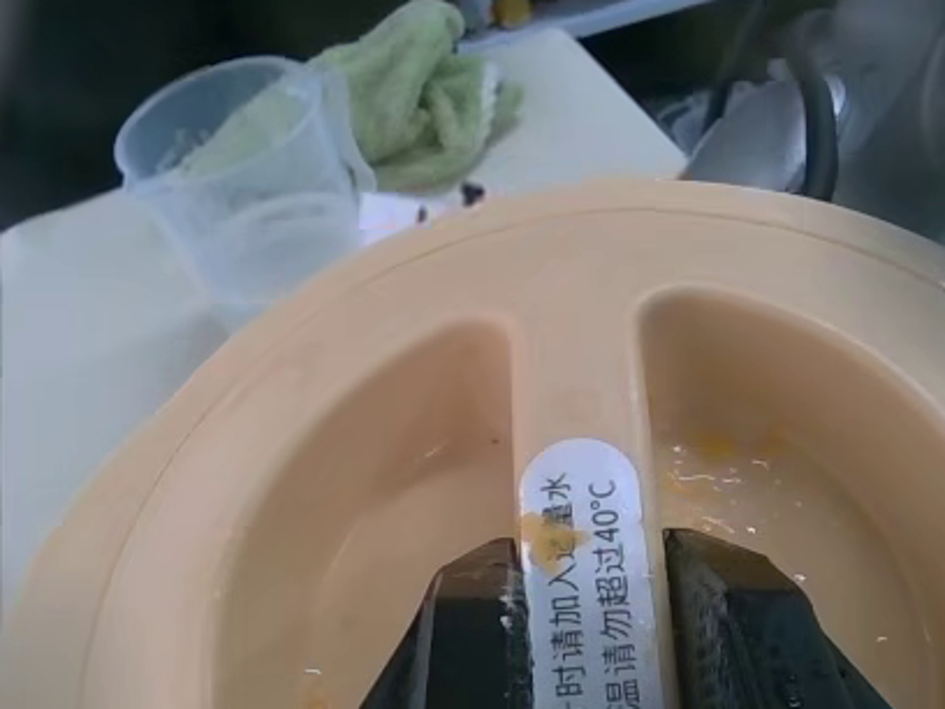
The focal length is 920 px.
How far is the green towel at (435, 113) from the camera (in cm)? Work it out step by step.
True span ≈ 9.5 cm
Edges: (382, 23), (470, 170)
Span in pixels = √((470 - 382)² + (170 - 23)²) = 171 px
Distance from the camera = focal length · true span / span in pixels = 920 · 9.5 / 171 = 51.1 cm
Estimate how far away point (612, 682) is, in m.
0.081
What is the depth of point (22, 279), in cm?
51.3
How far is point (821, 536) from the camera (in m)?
0.117
